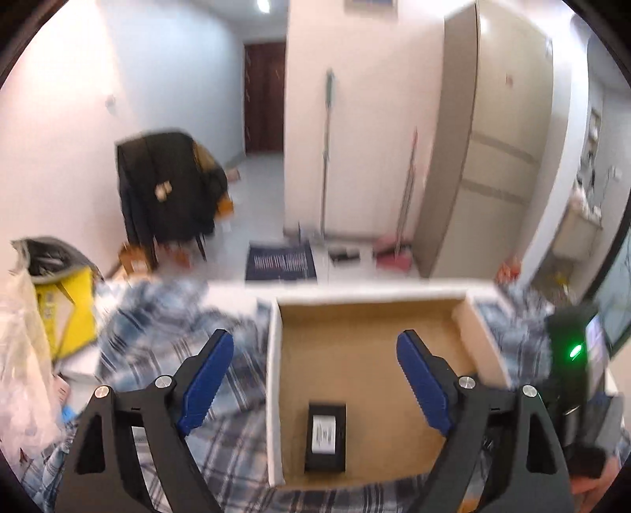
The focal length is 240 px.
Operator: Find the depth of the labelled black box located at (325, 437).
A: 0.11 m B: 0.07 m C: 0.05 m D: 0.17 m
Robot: D
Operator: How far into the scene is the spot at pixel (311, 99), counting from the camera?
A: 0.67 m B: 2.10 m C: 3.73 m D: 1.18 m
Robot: D
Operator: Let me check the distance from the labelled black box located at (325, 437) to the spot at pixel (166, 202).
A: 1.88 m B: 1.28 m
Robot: B
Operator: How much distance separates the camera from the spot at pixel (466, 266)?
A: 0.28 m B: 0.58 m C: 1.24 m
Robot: C
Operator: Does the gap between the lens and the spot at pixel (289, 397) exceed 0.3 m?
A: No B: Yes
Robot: A
